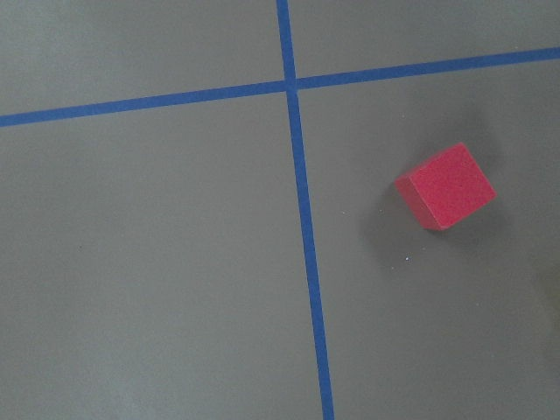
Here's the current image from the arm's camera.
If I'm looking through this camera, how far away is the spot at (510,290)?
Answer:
The spot at (510,290) sits about 35.6 centimeters away.
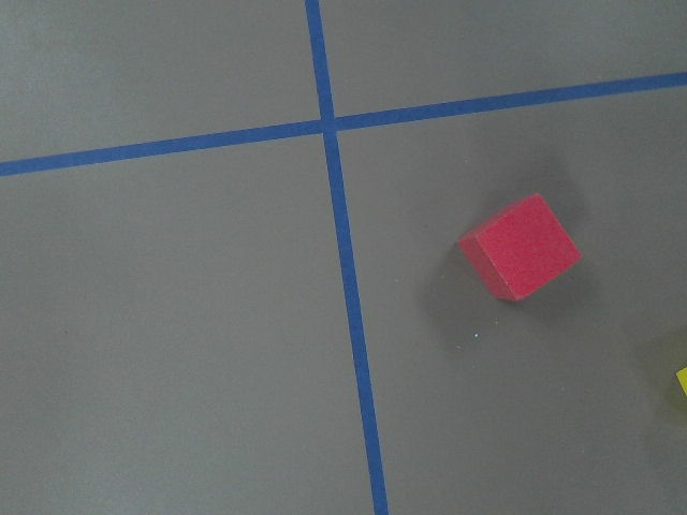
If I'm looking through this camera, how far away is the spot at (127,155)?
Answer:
The spot at (127,155) sits about 35.7 centimeters away.
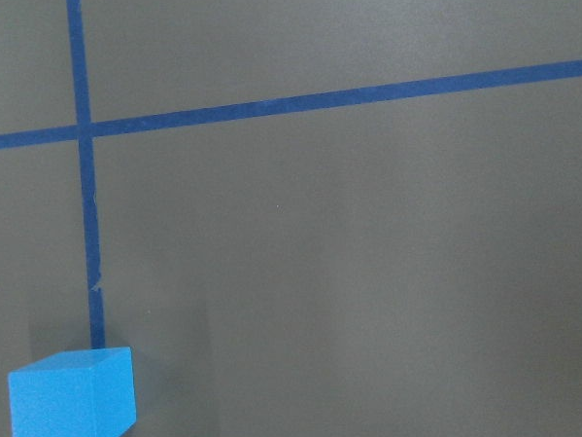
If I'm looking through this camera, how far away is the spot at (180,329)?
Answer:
The spot at (180,329) sits about 29.1 centimeters away.
